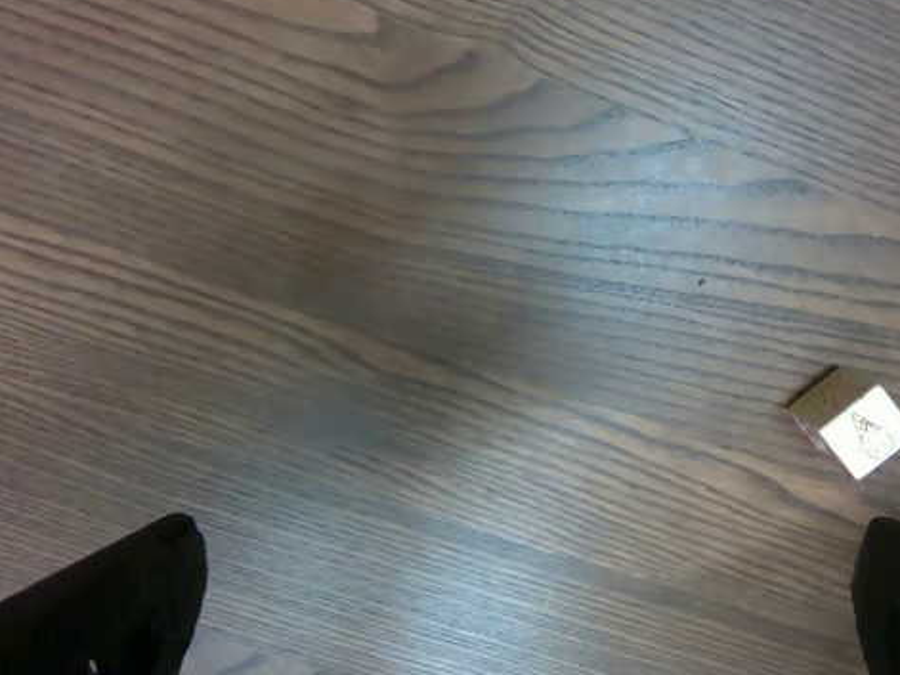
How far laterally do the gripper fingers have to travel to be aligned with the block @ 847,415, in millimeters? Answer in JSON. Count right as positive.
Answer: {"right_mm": 132}
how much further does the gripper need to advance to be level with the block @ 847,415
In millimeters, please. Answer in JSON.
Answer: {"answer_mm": 137}
